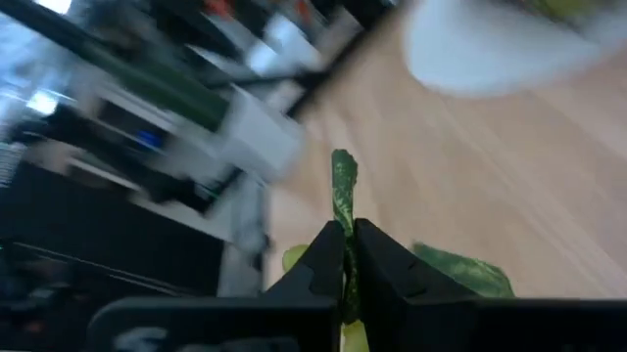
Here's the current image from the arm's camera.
What's the distance from my viewpoint to the spot at (393, 100)? Reply in plain English.
Answer: 44.8 cm or so.
In this picture, how far from the camera is the spot at (474, 88)? Reply in plain English.
Answer: 34.1 cm, roughly.
need distance the spot at (136, 92) to the spot at (393, 100)
Reply in plain English.
Answer: Around 40.8 cm.
